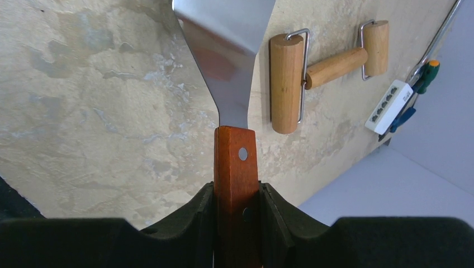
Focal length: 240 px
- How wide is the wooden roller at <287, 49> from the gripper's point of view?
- about 30 mm
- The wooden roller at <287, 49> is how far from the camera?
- about 211 mm
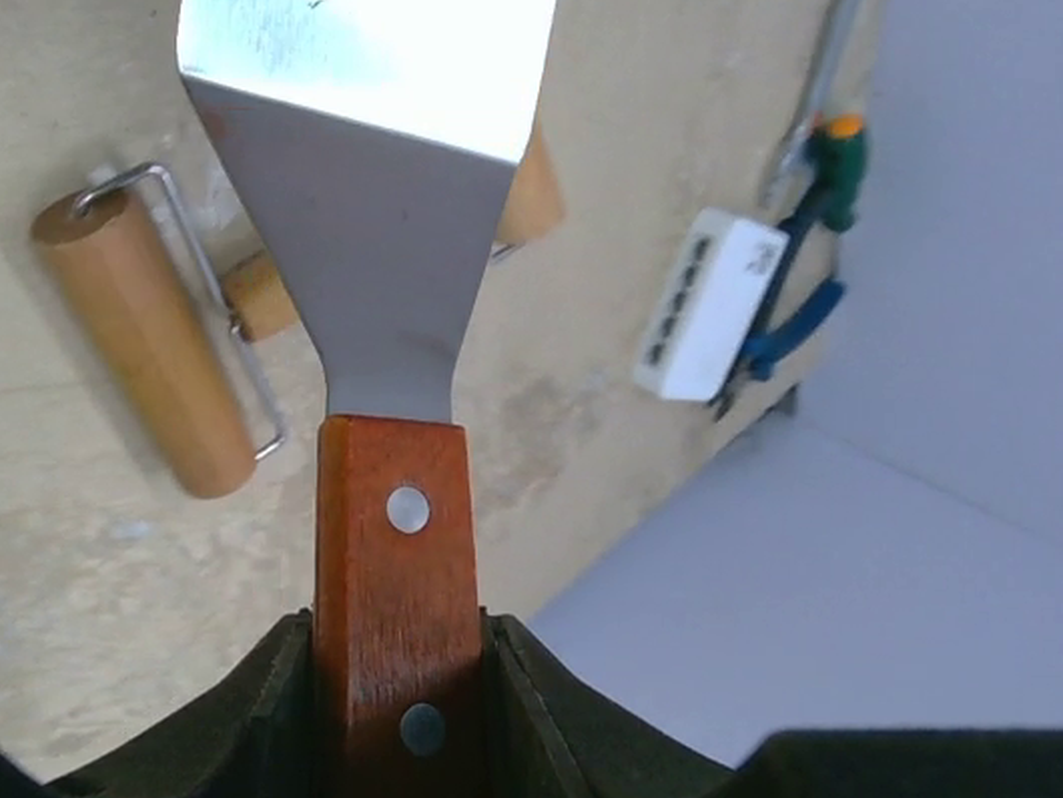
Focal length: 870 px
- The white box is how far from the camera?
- about 461 mm
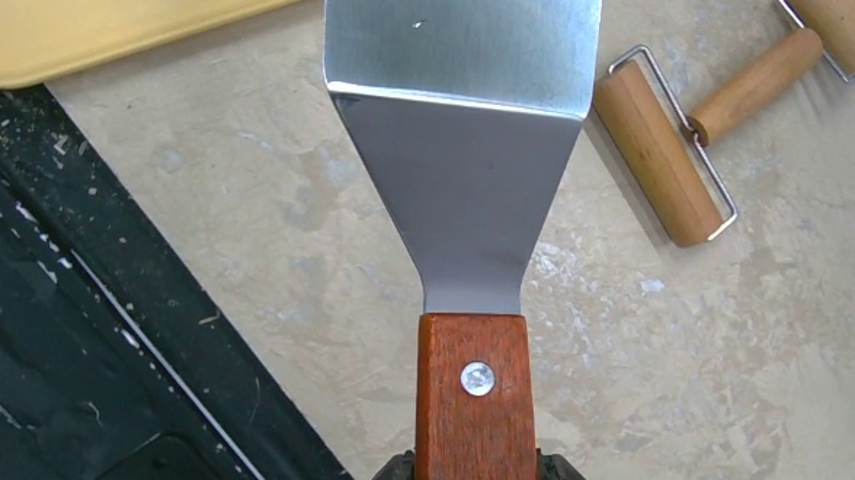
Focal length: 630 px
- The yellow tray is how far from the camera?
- about 261 mm
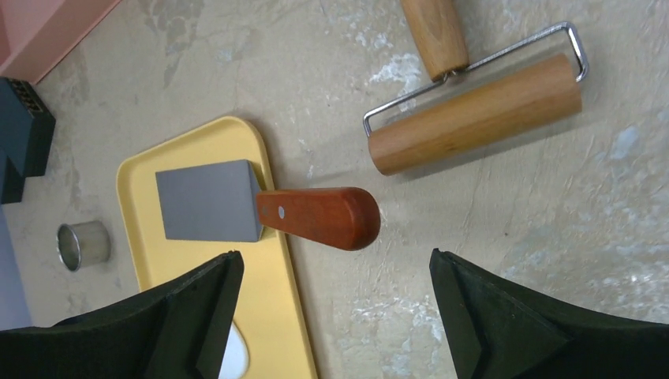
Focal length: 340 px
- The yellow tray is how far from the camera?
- about 298 mm
